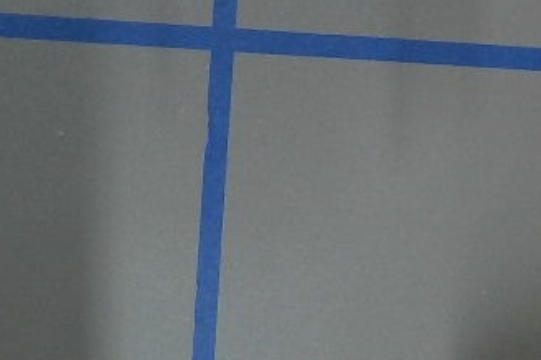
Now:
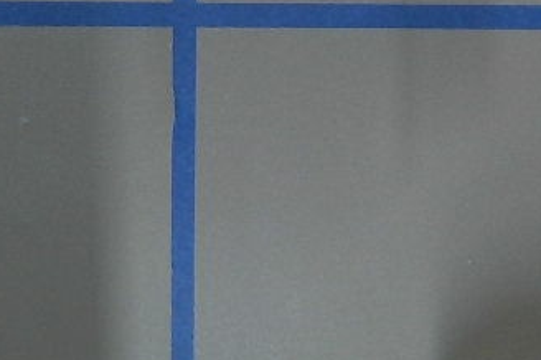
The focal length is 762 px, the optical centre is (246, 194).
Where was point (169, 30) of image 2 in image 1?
[206, 53]
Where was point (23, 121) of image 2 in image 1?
[59, 134]
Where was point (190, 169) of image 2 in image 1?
[220, 189]
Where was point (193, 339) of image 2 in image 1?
[214, 355]
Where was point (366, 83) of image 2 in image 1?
[395, 114]
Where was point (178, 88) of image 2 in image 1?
[213, 109]
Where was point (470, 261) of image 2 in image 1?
[486, 291]
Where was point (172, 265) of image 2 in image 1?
[197, 281]
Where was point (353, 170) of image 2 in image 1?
[378, 198]
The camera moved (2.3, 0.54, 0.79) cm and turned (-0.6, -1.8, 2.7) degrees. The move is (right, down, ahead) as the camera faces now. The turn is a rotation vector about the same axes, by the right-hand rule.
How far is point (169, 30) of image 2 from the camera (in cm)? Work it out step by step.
In image 1: (206, 53)
Lens distortion: small
With the camera's turn undone = (206, 53) rotated by (0.6, 1.8, -2.7) degrees = (223, 46)
Parallax in x = 223 - 169 = 54 px
Pixels from centre = 223 - 246 = -23 px
Depth = (focal length * move right - pixels from centre * move ahead) / parallax = (762 * 2.3 - (-23) * 0.79) / 54 = (1752.6 - (-18.17)) / 54 = 1770.77 / 54 = 32.8 cm
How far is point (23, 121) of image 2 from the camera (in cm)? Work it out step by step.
In image 1: (59, 134)
Lens distortion: small
With the camera's turn undone = (59, 134) rotated by (0.6, 1.8, -2.7) degrees = (81, 135)
Parallax in x = 81 - 23 = 58 px
Pixels from centre = 81 - 246 = -165 px
Depth = (focal length * move right - pixels from centre * move ahead) / parallax = (762 * 2.3 - (-165) * 0.79) / 58 = (1752.6 - (-130.35)) / 58 = 1882.95 / 58 = 32.5 cm
